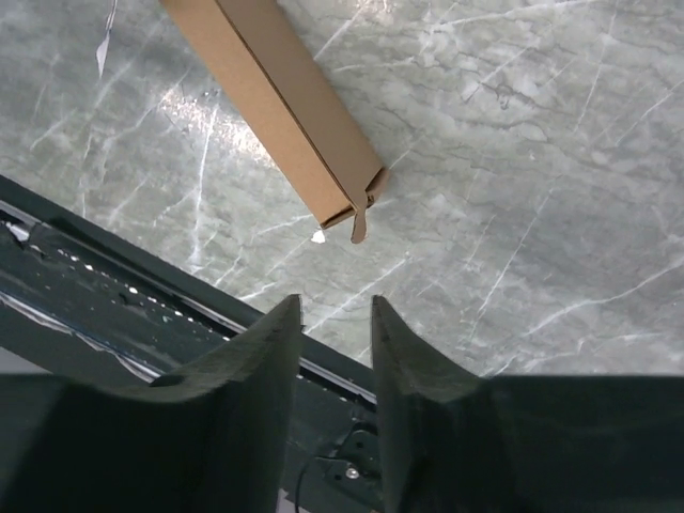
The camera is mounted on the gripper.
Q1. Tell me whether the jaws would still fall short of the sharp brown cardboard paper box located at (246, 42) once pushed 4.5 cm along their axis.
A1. yes

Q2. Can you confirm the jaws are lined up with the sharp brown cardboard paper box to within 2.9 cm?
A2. no

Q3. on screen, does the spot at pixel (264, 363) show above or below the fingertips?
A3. below

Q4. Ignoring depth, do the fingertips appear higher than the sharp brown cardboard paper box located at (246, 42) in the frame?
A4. no

